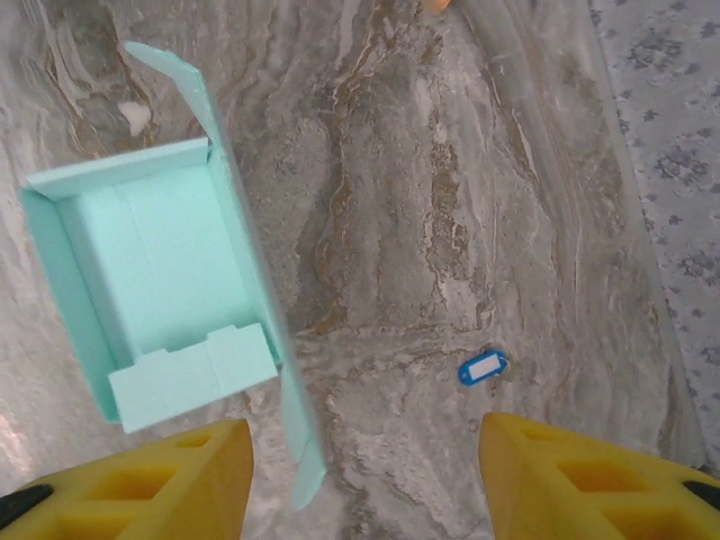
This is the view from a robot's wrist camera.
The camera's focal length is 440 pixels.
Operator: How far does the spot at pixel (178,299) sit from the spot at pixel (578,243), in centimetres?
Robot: 37.8 centimetres
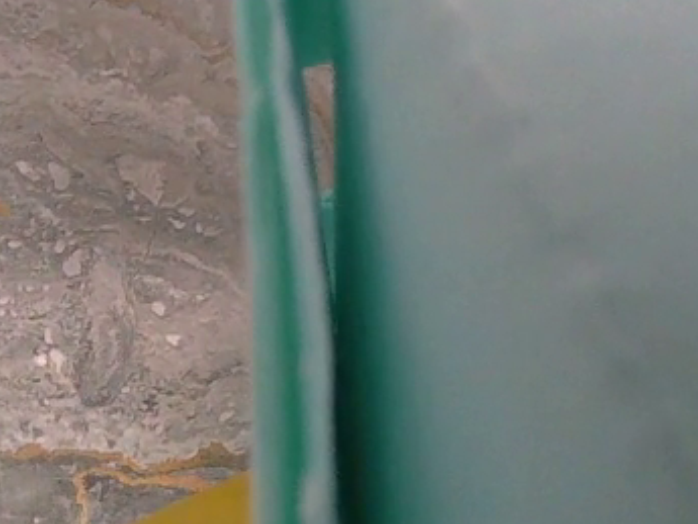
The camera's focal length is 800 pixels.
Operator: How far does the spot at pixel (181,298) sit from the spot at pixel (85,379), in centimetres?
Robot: 2.4 centimetres
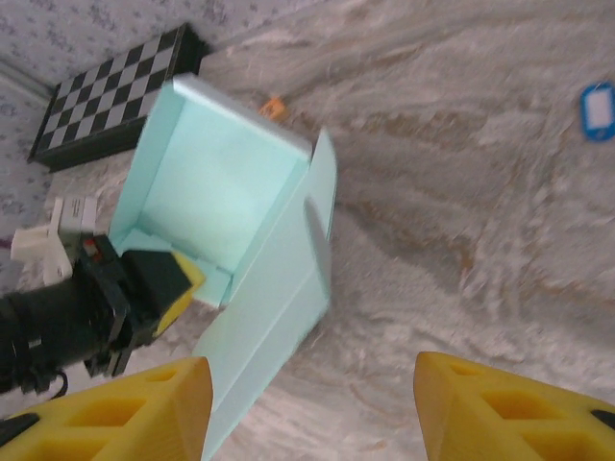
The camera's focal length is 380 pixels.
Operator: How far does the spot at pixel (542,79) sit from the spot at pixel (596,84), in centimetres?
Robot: 4.0 centimetres
